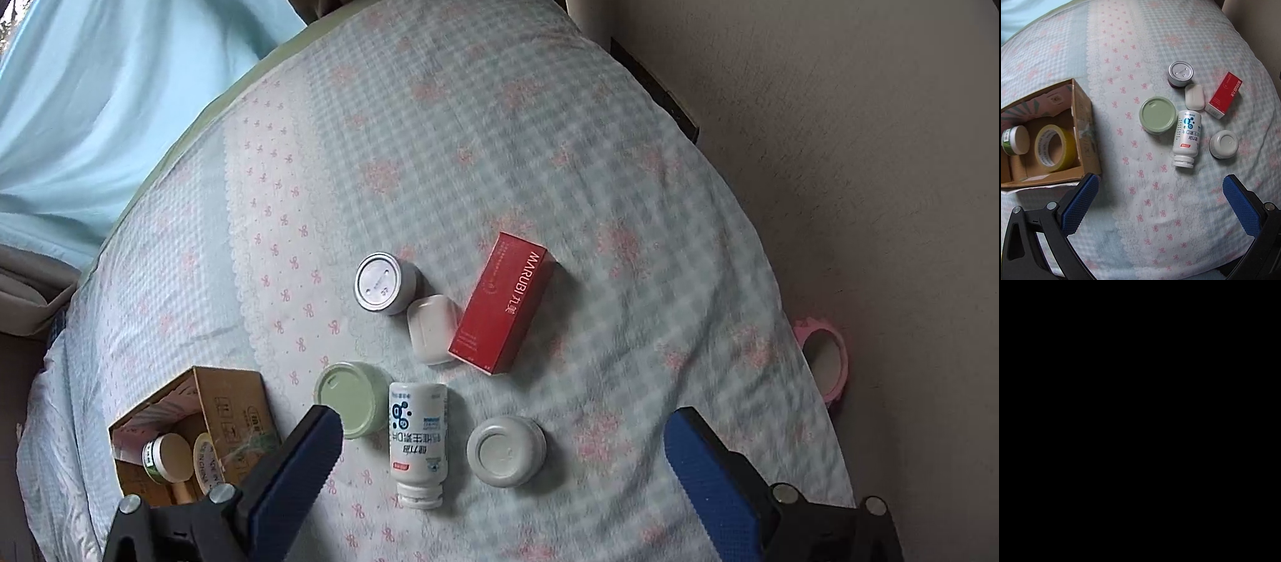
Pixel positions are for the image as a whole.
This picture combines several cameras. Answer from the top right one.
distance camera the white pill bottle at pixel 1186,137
25.2 cm.

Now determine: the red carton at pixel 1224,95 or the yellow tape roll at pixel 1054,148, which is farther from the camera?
The yellow tape roll.

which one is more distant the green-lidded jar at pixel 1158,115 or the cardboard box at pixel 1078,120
The green-lidded jar.

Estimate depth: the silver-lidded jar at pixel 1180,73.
27.5 cm.

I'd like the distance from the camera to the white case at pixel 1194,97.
28.7 cm.

